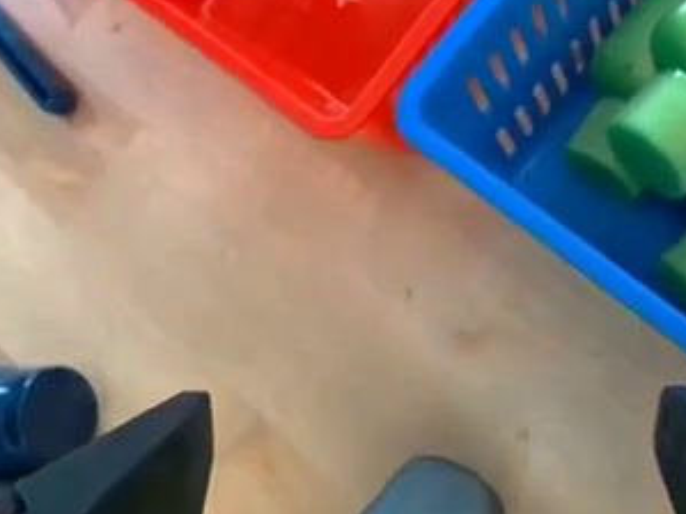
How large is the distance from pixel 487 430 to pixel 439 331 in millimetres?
29

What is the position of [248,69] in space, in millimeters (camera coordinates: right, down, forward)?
(-21, -41, 170)

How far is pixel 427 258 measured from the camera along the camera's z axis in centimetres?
20.7

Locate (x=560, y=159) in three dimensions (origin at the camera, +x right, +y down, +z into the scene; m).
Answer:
(0.057, -0.025, 0.195)

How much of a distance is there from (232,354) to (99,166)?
0.266 ft

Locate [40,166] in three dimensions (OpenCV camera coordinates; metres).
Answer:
(-0.102, -0.030, 0.260)

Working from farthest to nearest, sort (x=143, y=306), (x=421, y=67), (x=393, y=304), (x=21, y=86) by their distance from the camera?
(x=21, y=86), (x=143, y=306), (x=393, y=304), (x=421, y=67)

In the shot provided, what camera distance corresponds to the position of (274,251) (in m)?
0.22

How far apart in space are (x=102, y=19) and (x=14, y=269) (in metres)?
0.09

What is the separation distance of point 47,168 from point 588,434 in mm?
193

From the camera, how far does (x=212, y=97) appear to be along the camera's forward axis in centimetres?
24.3

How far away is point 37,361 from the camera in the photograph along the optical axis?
0.24m

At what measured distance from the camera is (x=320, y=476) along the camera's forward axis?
0.667ft

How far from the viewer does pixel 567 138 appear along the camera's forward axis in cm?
19.6

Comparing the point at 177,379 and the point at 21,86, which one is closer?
the point at 177,379

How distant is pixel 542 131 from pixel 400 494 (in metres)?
0.10

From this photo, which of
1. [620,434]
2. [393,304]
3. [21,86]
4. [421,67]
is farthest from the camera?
[21,86]

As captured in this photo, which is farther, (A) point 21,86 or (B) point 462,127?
(A) point 21,86

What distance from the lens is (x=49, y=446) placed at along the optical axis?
0.21 meters

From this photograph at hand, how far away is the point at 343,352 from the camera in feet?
0.69

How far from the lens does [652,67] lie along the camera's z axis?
6.57 inches

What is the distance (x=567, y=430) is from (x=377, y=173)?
0.292ft

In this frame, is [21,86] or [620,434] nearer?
[620,434]
